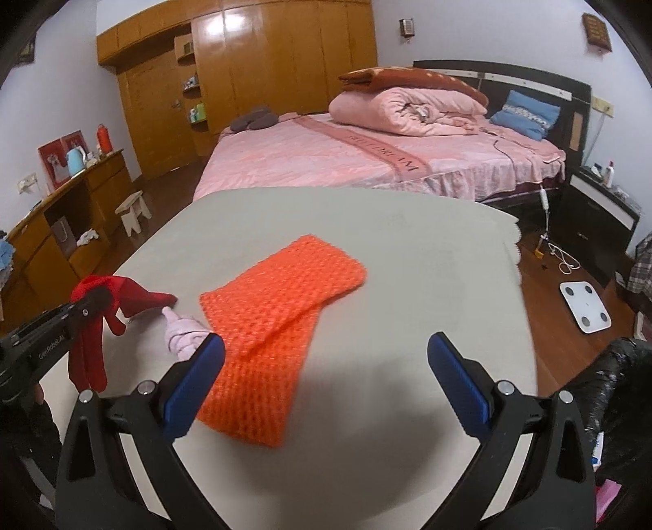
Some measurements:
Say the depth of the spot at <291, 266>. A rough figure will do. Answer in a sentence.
I'd estimate 23 cm.
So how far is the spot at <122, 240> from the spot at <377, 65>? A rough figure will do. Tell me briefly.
356 cm or so.
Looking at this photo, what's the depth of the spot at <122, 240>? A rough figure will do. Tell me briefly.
Close to 151 cm.
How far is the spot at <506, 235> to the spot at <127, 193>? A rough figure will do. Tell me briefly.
Somewhere around 263 cm.
